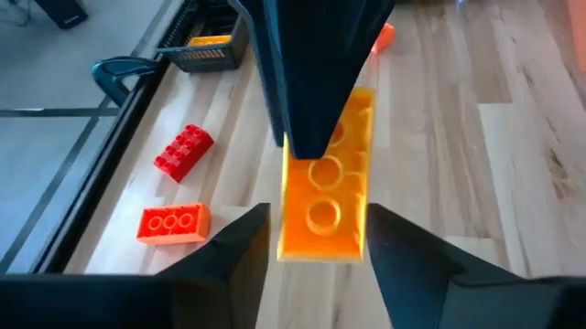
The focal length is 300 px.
- width check, the long orange block at column 174, row 224 vs 0.9 inches: is it wider
- yep
- What's the biggest dimension of the long orange block at column 174, row 224?
- 2.7 inches
- Distance from the yellow-orange block at column 324, row 182 to the long orange block at column 174, row 224?
- 8.8 inches
- So how far away from us is the yellow-orange block at column 324, row 182 in this picture?
- 3.8 inches
- Estimate the camera's range to the long orange block at column 174, row 224.
- 11.0 inches
